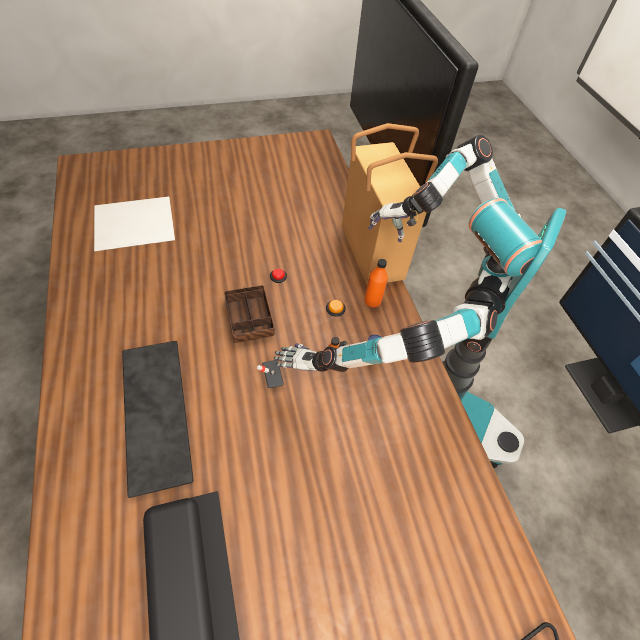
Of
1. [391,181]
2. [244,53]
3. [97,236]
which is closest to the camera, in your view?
[391,181]

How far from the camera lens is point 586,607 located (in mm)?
2036

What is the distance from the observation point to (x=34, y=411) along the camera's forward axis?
7.856 ft

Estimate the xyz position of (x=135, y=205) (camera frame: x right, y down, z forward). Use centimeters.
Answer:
(-86.7, -53.8, 222.1)

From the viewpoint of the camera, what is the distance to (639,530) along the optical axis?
2.24 metres

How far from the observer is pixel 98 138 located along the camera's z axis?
12.325 ft

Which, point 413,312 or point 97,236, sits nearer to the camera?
point 413,312

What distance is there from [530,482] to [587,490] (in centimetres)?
28.2

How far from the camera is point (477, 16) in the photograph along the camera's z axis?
4.16m

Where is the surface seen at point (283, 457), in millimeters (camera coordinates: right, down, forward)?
(-121, 455, 1564)

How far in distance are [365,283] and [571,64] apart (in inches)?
128.54

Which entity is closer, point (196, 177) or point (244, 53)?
point (196, 177)

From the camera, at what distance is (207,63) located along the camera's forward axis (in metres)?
3.88

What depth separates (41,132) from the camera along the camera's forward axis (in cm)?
375.5

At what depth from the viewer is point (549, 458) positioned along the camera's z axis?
2.42 m

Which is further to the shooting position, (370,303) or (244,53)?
(244,53)

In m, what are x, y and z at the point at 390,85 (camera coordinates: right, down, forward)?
(0.308, -1.025, 2.066)

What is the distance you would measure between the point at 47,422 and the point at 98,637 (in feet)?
2.24

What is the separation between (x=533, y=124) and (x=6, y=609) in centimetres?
495.8

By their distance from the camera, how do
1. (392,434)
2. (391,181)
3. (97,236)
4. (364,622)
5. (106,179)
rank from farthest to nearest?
(106,179), (97,236), (391,181), (392,434), (364,622)

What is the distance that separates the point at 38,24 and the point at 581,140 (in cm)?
425.3

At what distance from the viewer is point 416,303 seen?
2.97 m

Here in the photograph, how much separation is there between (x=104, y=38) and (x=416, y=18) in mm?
2821
